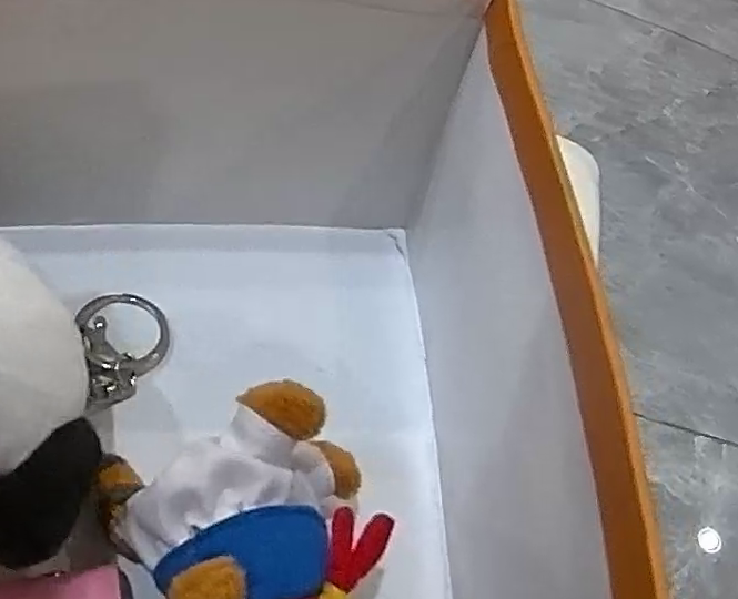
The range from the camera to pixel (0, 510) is 16.8 cm.
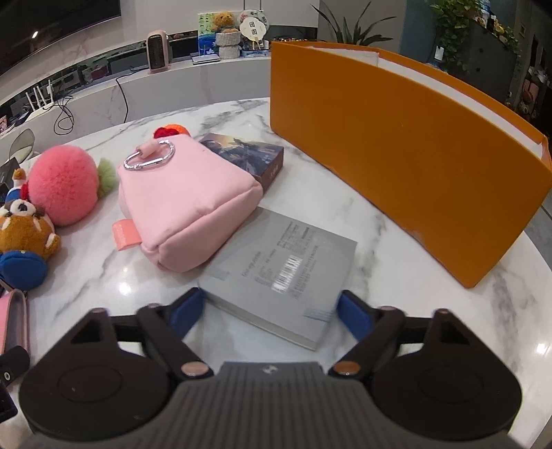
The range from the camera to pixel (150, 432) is 3.3 cm.
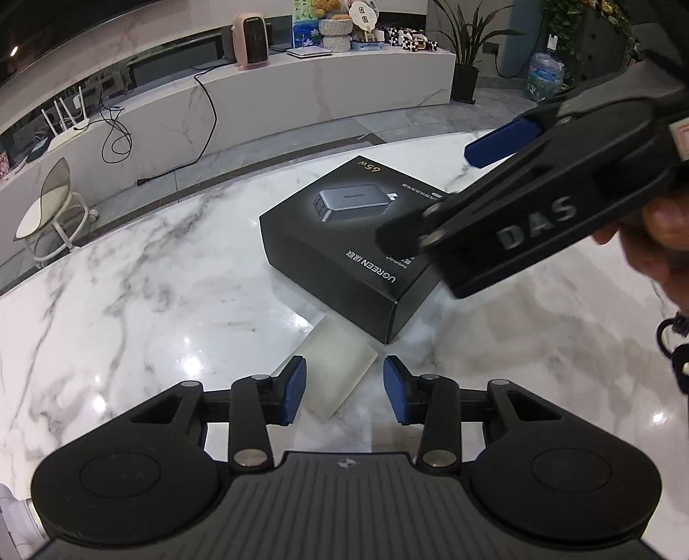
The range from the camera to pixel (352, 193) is 18.7 cm.
